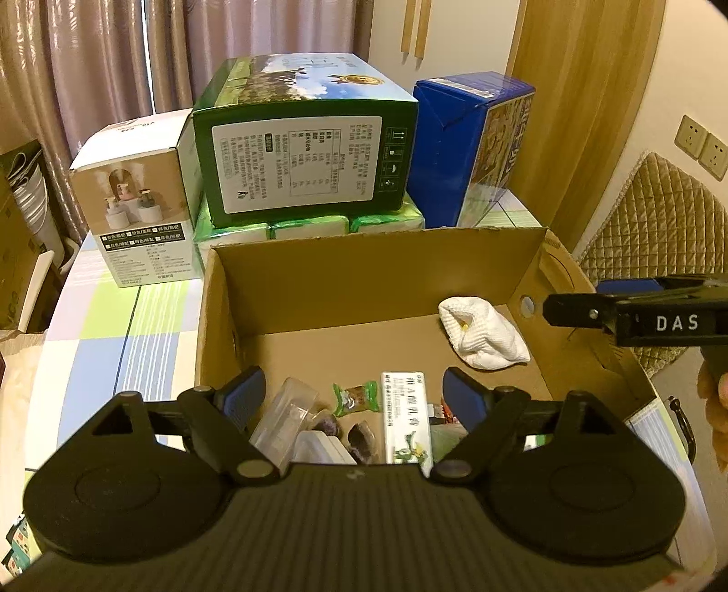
Depth estimate for the open cardboard carton near <372, 237>, please. [inches] Answer in a sentence.

Seen from the camera, the open cardboard carton near <372, 237> lies at a depth of 11.2 in.

Depth estimate for the green-wrapped candy near <355, 396>, please. [inches] Answer in a sentence.

Seen from the camera, the green-wrapped candy near <355, 396> lies at a depth of 12.0 in.

Depth estimate for the blue milk box near <467, 146>, please. [inches] Answer in a sentence.

Seen from the camera, the blue milk box near <467, 146> lies at a depth of 13.6 in.

Depth estimate for the white ointment box near <406, 419>, please. [inches] Answer in a sentence.

Seen from the camera, the white ointment box near <406, 419> lies at a depth of 11.0 in.

Depth estimate for the white balled sock near <482, 337>, please. [inches] Answer in a sentence.

Seen from the camera, the white balled sock near <482, 337> lies at a depth of 12.7 in.

Depth estimate for the green milk box near <305, 151>, please. [inches] Answer in a sentence.

Seen from the camera, the green milk box near <305, 151> lies at a depth of 11.3 in.

